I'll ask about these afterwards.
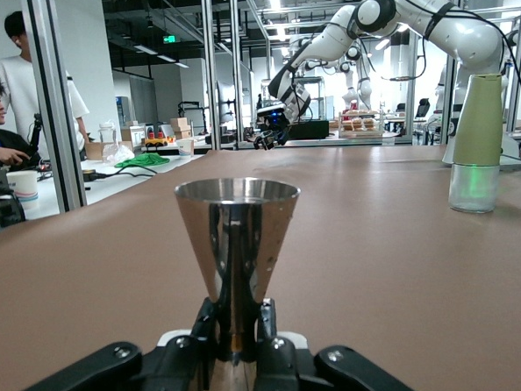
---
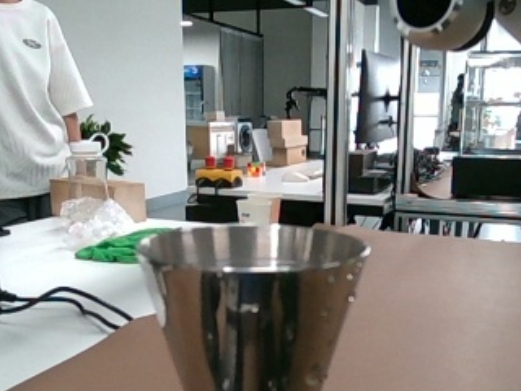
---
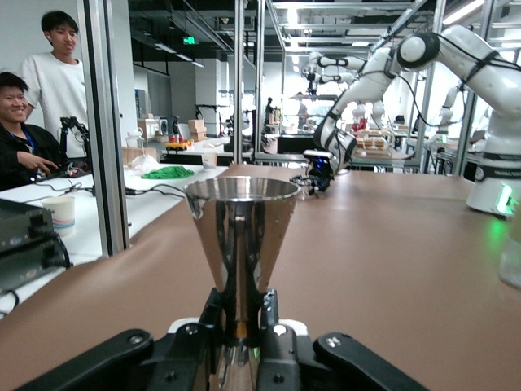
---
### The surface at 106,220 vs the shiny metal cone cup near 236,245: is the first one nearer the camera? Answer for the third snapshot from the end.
no

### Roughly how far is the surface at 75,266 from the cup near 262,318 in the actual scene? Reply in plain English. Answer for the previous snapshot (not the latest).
It's about 103.7 cm.

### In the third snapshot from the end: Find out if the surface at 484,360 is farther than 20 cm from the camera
yes

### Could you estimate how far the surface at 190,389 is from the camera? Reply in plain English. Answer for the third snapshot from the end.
It's 9.2 cm away.

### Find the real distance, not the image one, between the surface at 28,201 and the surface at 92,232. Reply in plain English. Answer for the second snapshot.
It's about 99.1 cm.

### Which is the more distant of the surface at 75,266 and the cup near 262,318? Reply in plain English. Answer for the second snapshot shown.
The surface at 75,266 is deeper.

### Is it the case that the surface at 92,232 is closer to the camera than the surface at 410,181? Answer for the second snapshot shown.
yes

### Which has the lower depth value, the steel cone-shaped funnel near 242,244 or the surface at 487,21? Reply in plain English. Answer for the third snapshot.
That's the steel cone-shaped funnel near 242,244.

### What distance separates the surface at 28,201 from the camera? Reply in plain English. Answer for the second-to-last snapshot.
212.0 cm, roughly.

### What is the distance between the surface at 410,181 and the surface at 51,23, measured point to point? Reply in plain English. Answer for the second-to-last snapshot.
approx 129.6 cm

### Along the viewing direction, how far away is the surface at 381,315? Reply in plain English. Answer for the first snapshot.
Estimated at 30.9 cm.

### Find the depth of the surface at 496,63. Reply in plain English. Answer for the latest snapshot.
Around 88.6 cm.

